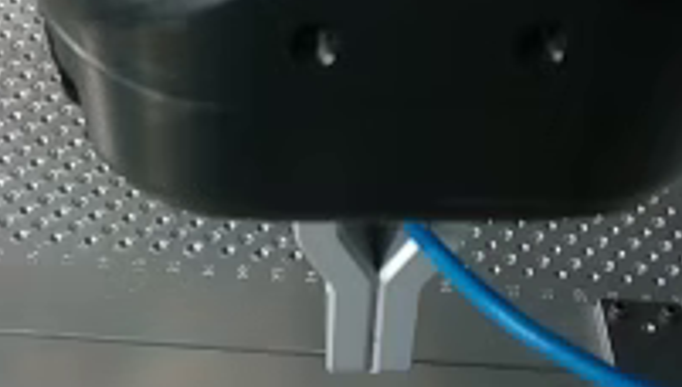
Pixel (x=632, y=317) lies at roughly 23.6 inches from the camera.
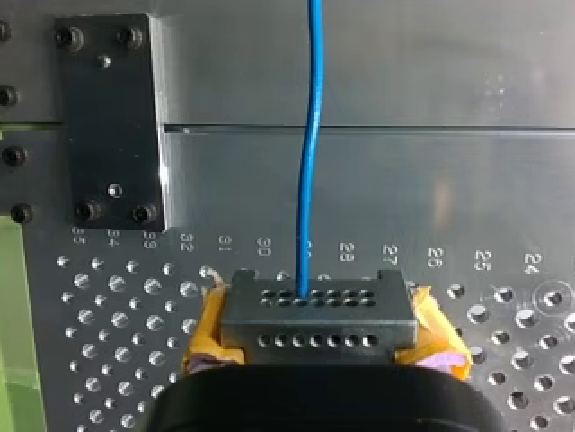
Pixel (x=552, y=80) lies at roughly 8.3 inches from the camera.
